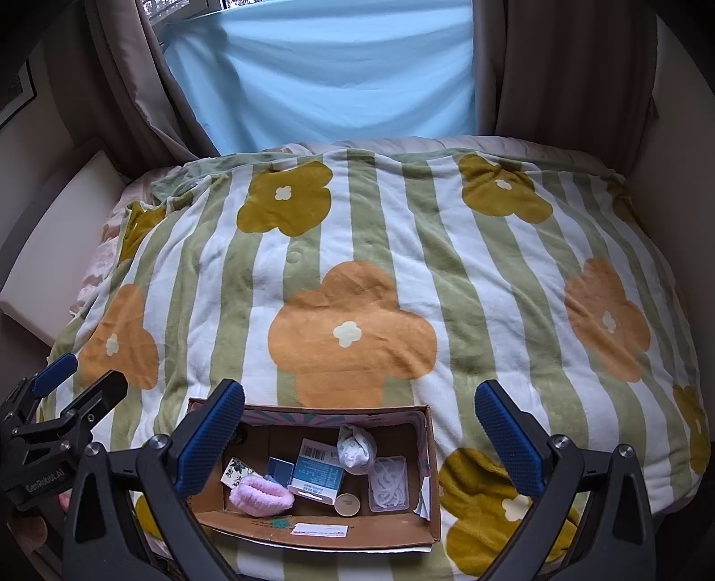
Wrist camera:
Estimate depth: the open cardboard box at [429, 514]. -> ~222 millimeters.
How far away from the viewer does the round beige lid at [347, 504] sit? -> ~280 millimeters.
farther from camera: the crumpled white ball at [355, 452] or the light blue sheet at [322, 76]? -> The light blue sheet.
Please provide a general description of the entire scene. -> The photo shows a bed covered with a striped, floral blanket, with an open cardboard box of small items resting near its front edge. Black gripper jaws with blue pads extend into the foreground. Behind the bed, a light blue cloth hangs across a window between dark curtains.
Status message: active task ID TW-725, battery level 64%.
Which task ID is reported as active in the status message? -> The active task ID is TW-725.
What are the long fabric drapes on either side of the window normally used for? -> Curtains are normally used to block light and provide privacy.
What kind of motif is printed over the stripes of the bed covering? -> Large orange and mustard-coloured flowers are printed over the stripes.
